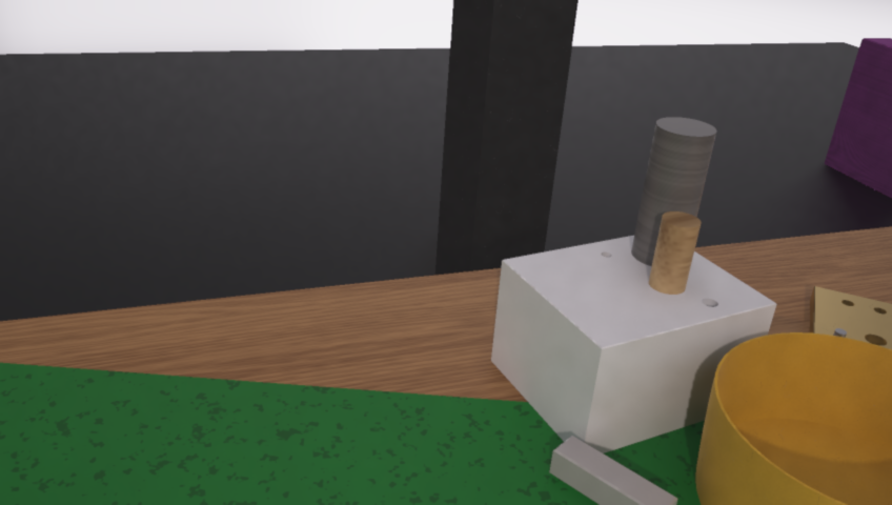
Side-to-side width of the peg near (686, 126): 3 cm
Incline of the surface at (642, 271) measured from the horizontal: 0°
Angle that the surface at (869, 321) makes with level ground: 0°
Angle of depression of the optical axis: 28°
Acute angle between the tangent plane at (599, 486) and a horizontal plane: 89°
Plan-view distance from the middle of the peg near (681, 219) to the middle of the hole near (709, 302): 2 cm
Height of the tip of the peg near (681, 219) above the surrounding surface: 3 cm
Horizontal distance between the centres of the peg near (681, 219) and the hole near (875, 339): 15 cm
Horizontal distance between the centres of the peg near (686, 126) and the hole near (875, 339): 14 cm
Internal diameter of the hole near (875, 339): 1 cm
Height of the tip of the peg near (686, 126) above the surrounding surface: 7 cm
